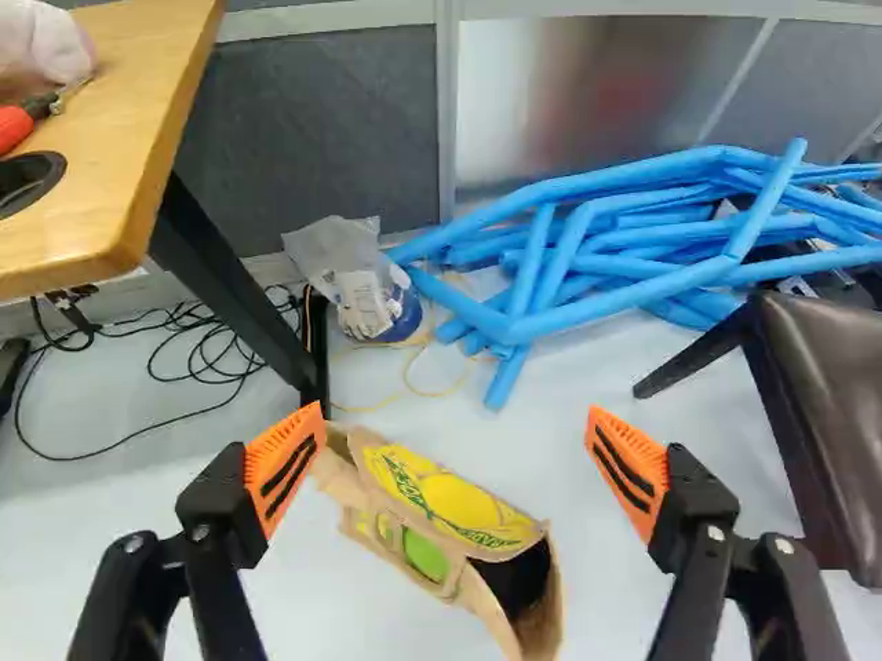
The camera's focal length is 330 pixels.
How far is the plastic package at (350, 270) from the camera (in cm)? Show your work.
Real size ≈ 35.7 cm
Endpoints: (323, 218), (387, 342)
Size in the image = √((387 − 323)² + (342 − 218)²) = 140 px
Distance from the camera = focal length × real size / size in the image = 330 × 35.7 / 140 = 84.2 cm
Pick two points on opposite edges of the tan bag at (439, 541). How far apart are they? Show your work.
Real size ≈ 22.4 cm
Endpoints: (412, 578), (479, 489)
Size in the image = √((479 − 412)² + (578 − 489)²) = 111 px
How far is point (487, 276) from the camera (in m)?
1.13
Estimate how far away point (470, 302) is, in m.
0.85
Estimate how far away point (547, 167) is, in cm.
99.0
